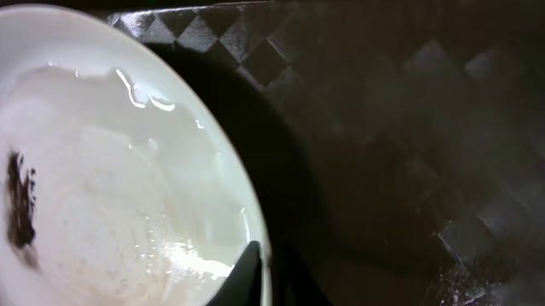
So how far is the spot at column 230, row 94 from the spot at column 31, row 63 (inches)? No need to be exact. Just the number.
=> 4
Tell me the distance from the camera to the spot at column 136, row 119. Answer in inches. No need to be exact. Just the number.
=> 4
Of the two, the spot at column 260, row 141 and the spot at column 129, row 290, which one is farther back?
=> spot at column 129, row 290
In this photo, does the spot at column 230, row 94 lie less than 5.8 inches from the point the shot was taken from? Return a boolean.
=> True
How far is it from the spot at column 227, row 86 over to the spot at column 175, row 285 (inches)? No need to be exact. Just the number.
=> 3
what depth is the spot at column 227, row 86 at
Answer in inches. No need to be exact. Just the number.
=> 4
